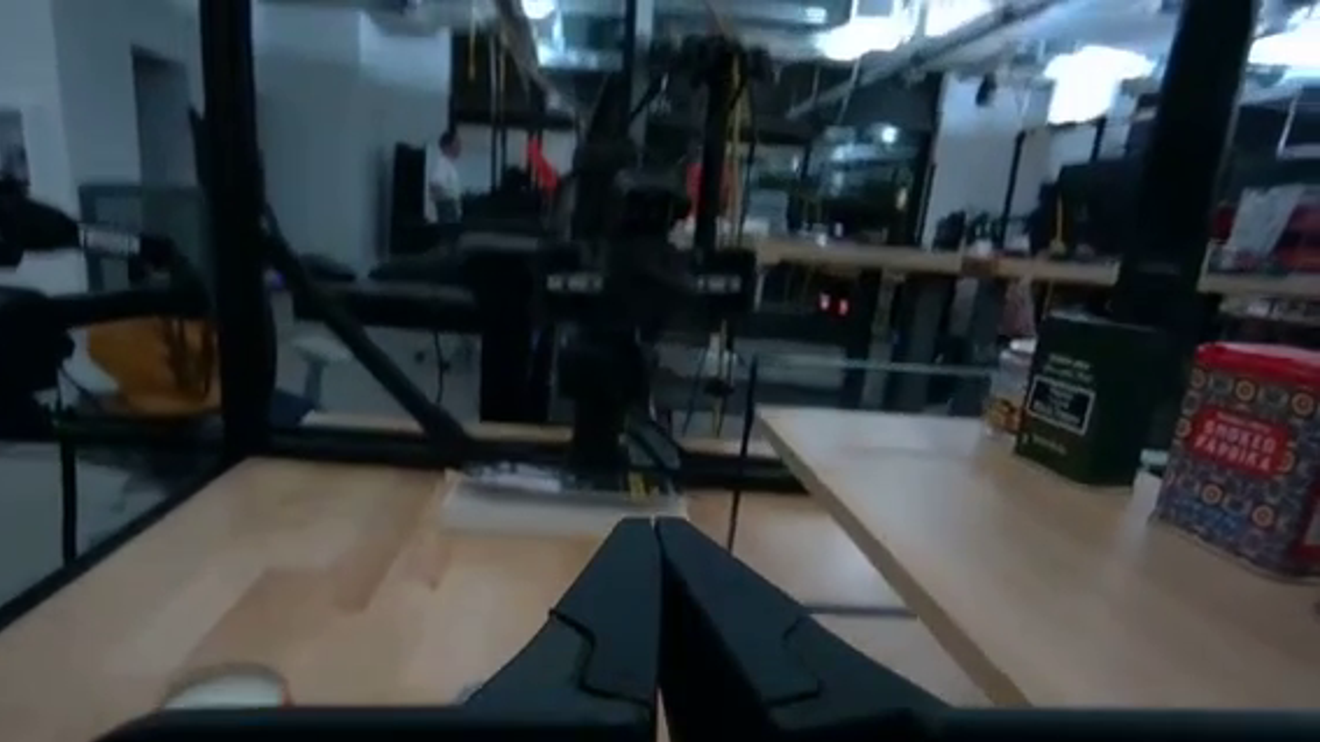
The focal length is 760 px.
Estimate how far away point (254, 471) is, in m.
0.755
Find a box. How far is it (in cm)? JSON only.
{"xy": [1239, 484], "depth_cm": 30.2}
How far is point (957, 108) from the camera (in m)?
4.966
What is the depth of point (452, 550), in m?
0.609
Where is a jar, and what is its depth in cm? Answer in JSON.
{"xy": [1011, 373], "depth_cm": 45.8}
